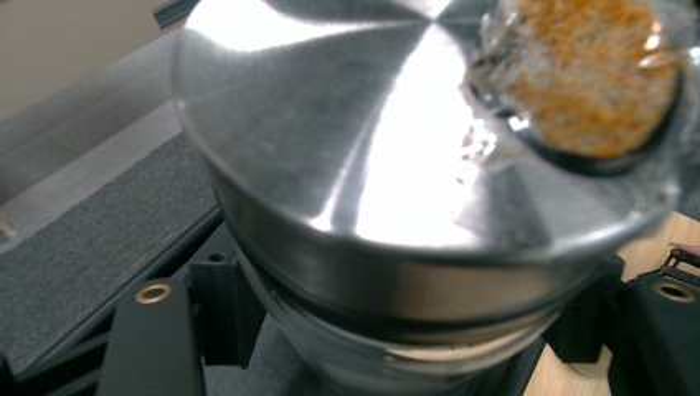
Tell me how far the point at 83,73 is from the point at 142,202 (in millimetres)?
436

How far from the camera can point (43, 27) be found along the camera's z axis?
3.148ft

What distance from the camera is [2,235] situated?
1114mm

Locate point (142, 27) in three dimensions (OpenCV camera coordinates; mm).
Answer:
(-671, -554, 1150)

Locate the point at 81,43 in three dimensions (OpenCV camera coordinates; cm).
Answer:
(-79.2, -45.7, 104.8)

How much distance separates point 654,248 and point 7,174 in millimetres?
1785

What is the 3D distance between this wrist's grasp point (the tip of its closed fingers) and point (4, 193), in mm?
1597

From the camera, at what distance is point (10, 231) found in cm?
112.0

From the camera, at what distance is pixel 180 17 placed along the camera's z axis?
120.8 centimetres

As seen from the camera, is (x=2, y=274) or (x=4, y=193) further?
(x=4, y=193)

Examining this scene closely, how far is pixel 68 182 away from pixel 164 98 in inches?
18.38

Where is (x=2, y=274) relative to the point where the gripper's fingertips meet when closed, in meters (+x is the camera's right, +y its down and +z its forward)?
(-0.951, 0.199, 0.851)

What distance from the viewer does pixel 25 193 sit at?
1197 mm

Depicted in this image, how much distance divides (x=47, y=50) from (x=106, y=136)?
39.5cm

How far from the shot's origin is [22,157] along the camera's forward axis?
1279 millimetres

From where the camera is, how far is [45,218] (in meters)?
1.147

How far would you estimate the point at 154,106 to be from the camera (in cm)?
141.5

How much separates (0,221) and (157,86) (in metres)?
0.712

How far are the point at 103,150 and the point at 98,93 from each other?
333 millimetres

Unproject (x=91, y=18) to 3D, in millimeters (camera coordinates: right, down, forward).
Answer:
(-755, -524, 1037)

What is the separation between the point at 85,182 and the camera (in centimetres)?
122.0
